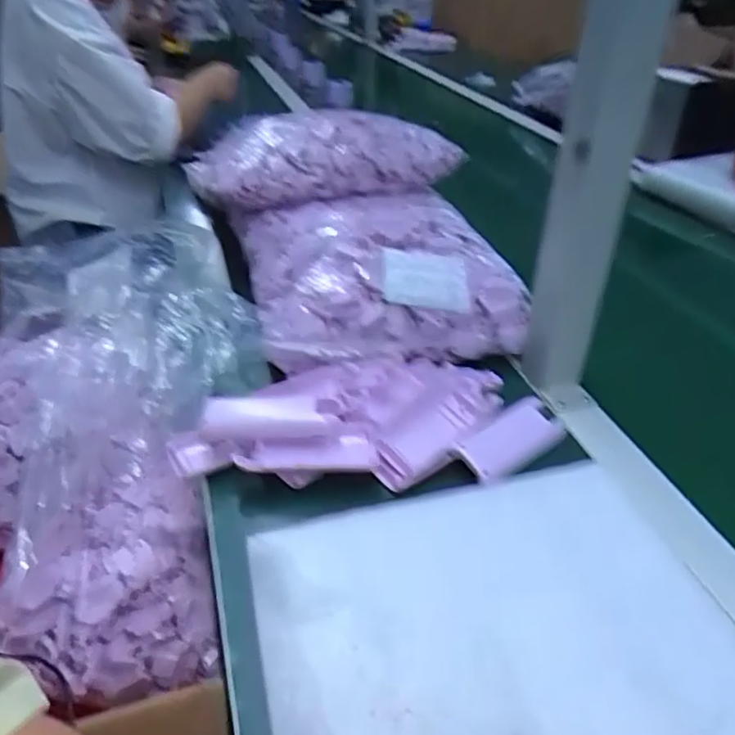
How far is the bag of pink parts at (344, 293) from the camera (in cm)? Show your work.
Endpoints: (253, 297), (520, 277)
Actual span ≈ 28.2 cm
Span in pixels = √((520 - 253)² + (297 - 277)²) = 268 px
Focal length ≈ 620 px
Depth = focal length × actual span / span in pixels = 620 × 28.2 / 268 = 65.2 cm
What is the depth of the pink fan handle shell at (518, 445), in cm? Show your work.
Endpoints: (472, 472), (552, 413)
Actual span ≈ 8.0 cm
Span in pixels = √((552 - 472)² + (472 - 413)²) = 99 px
Depth = focal length × actual span / span in pixels = 620 × 8.0 / 99 = 50.1 cm
